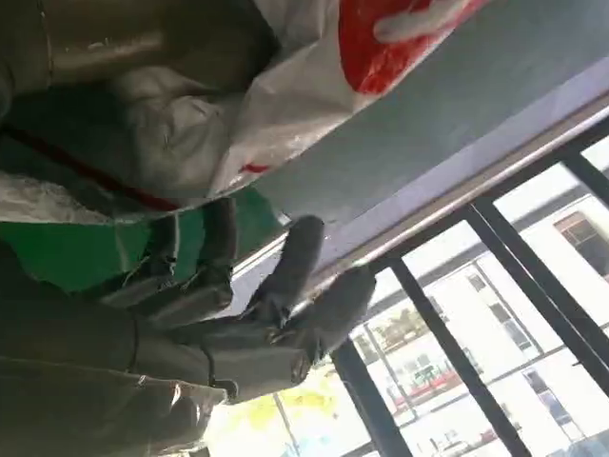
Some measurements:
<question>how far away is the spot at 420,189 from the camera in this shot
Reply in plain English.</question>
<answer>About 2.42 m from the camera.</answer>
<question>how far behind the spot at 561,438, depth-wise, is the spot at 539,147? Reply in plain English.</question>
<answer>Approximately 0.35 m.</answer>
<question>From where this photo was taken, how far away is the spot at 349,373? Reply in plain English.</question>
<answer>I'd say 2.63 m.</answer>
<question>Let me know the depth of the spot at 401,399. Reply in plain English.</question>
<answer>It's 2.47 m away.</answer>
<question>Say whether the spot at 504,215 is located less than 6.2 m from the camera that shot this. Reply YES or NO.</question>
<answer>YES</answer>
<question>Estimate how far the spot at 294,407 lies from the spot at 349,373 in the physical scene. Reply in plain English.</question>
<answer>Around 0.45 m, point to point.</answer>
